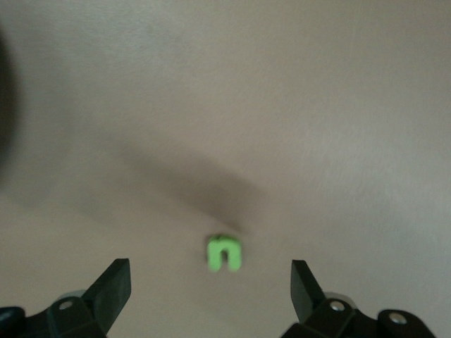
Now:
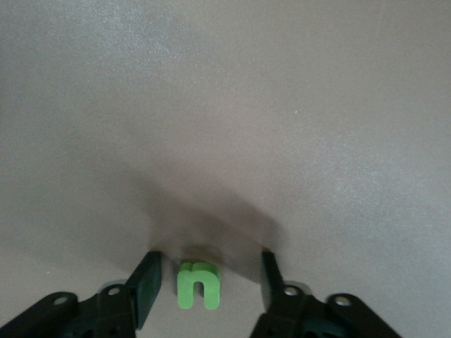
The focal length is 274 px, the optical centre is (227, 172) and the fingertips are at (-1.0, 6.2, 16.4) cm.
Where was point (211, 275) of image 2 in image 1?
[233, 244]
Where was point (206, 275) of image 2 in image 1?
[229, 245]
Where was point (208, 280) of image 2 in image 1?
[231, 249]
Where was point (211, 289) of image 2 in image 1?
[234, 255]
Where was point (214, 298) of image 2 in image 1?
[236, 262]
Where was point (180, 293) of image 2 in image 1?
[211, 260]
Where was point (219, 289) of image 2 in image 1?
[239, 255]
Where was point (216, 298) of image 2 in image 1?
[238, 262]
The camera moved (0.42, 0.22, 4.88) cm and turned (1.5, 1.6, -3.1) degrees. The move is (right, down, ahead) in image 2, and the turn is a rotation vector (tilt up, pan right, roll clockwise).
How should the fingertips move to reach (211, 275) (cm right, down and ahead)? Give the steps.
Same point in image 1: (233, 244)
Lens distortion: small
Without the rotation = (233, 244) rotated by (-1.5, -1.6, 3.1) degrees = (221, 252)
Disparity in y = 252 - 275 = -23 px
Pixels from centre = 252 - 172 = 80 px
Depth = (focal length · move down - pixels from centre · move ahead) / disparity = (274 · 0.22 - 80 · 4.88) / (-23) = (60.28 - 390.4) / (-23) = -330.12 / (-23) = 14.4 cm
Right of the camera = (x - centre x) · depth / focal length = (211 - 227) · 14.4 / 274 = -0.8 cm
Down from the camera = (y - centre y) · depth / focal length = (275 - 172) · 14.4 / 274 = 5.4 cm
Offset = (right, down, depth) - fingertips = (-0.8, 5.4, 14.4) - (-1.0, 6.2, 16.4) = (0.2, -0.8, -2.0) cm
If I closed now, would that point be between the fingertips? yes
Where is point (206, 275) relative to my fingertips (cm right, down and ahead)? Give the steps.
Same point in image 1: (229, 245)
Lens distortion: small
Without the rotation = (229, 245) rotated by (-1.5, -1.6, 3.1) degrees = (217, 253)
Disparity in y = 253 - 275 = -22 px
Pixels from centre = 253 - 172 = 81 px
Depth = (focal length · move down - pixels from centre · move ahead) / disparity = (274 · 0.22 - 81 · 4.88) / (-22) = (60.28 - 395.28) / (-22) = -335 / (-22) = 15.2 cm
Right of the camera = (x - centre x) · depth / focal length = (206 - 227) · 15.2 / 274 = -1.2 cm
Down from the camera = (y - centre y) · depth / focal length = (275 - 172) · 15.2 / 274 = 5.7 cm
Offset = (right, down, depth) - fingertips = (-1.2, 5.7, 15.2) - (-1.0, 6.2, 16.4) = (-0.2, -0.5, -1.2) cm
If I closed now, would that point be between the fingertips? yes
